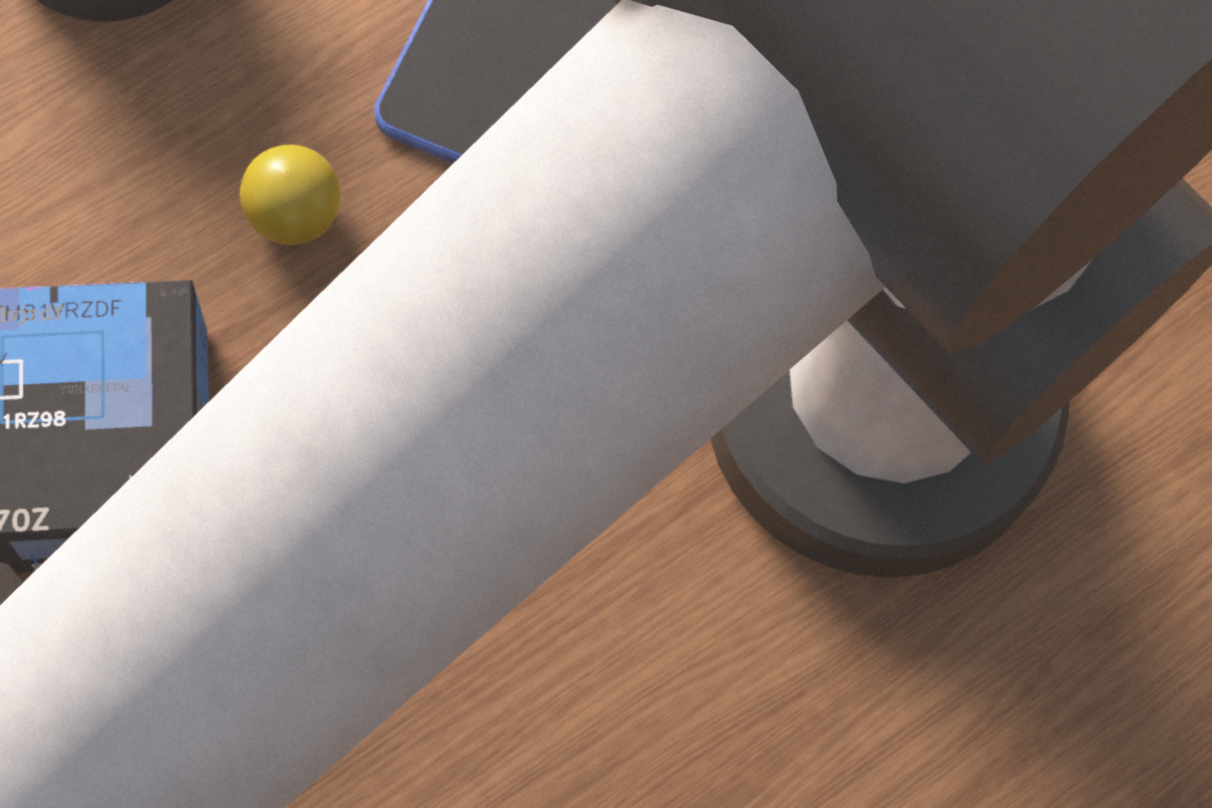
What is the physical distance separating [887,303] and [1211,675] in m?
0.27

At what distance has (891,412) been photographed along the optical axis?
29.69 inches

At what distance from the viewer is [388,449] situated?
444 mm

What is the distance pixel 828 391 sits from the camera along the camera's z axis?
78.0 centimetres

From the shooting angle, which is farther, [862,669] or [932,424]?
[862,669]

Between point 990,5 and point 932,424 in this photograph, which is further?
point 932,424

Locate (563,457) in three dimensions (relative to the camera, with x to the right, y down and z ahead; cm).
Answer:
(-0.9, 1.1, 44.2)

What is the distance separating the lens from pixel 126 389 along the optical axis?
794mm

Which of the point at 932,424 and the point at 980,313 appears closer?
the point at 980,313

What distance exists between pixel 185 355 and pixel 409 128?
150 millimetres

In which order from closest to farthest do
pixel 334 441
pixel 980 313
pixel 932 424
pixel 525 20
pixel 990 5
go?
pixel 990 5, pixel 980 313, pixel 334 441, pixel 932 424, pixel 525 20

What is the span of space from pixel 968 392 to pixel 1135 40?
0.29m

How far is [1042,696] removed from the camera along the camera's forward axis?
832 mm

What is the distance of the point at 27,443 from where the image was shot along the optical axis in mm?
785

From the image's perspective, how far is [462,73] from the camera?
2.943 ft

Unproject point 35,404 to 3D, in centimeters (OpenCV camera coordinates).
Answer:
(-20.9, 0.0, 79.0)

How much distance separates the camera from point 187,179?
88.2 centimetres

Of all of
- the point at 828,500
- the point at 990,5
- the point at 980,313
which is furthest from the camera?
the point at 828,500

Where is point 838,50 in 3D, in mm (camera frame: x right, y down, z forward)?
(43, -65, 396)

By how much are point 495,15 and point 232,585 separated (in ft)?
1.62

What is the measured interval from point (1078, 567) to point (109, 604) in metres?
0.48

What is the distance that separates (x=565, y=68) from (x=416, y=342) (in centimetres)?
6.4

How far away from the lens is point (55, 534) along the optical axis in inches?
30.62
